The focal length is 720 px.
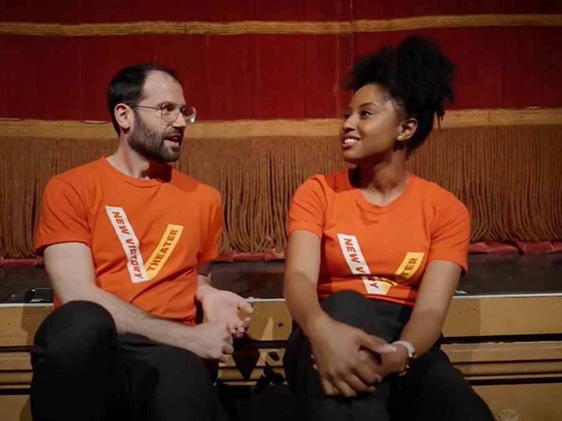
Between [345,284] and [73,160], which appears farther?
[73,160]

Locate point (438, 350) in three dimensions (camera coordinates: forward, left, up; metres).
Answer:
(1.35, -0.29, -0.26)

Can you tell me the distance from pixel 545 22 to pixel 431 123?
1143 mm

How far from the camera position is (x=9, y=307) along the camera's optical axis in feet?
5.36

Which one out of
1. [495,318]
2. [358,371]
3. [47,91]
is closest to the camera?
[358,371]

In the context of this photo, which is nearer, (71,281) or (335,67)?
(71,281)

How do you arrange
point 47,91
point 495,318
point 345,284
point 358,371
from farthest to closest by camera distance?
point 47,91 → point 495,318 → point 345,284 → point 358,371

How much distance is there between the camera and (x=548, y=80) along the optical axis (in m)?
2.41

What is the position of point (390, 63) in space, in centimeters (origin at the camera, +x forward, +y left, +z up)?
(144, -22, 29)

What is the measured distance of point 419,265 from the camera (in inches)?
54.5

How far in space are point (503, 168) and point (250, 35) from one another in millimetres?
940

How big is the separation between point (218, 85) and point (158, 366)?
4.20 ft

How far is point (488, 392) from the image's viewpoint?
5.64 ft

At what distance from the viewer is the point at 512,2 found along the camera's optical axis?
238 centimetres

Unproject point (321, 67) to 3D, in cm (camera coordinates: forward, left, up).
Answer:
(236, -13, 47)

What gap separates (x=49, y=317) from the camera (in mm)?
1134

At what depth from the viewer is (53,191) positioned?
4.50ft

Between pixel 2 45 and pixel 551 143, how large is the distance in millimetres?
1814

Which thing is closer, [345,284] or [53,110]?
[345,284]

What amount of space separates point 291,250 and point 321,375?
0.89 ft

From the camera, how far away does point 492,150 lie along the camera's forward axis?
7.89 feet

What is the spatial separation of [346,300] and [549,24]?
1569mm

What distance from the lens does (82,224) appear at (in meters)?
1.37
